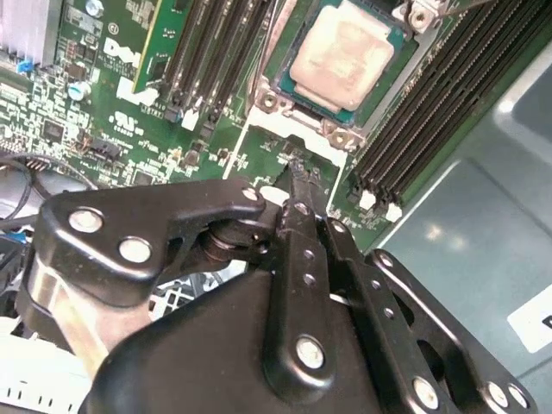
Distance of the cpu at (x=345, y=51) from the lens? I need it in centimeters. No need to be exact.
I'd estimate 17 cm.
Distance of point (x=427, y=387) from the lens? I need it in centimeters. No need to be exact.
I'd estimate 7 cm.
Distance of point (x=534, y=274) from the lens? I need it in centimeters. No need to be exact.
I'd estimate 14 cm.
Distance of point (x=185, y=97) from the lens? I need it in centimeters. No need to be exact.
I'd estimate 18 cm.
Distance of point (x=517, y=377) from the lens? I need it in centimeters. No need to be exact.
I'd estimate 13 cm.
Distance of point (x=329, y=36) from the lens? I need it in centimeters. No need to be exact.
I'd estimate 17 cm.
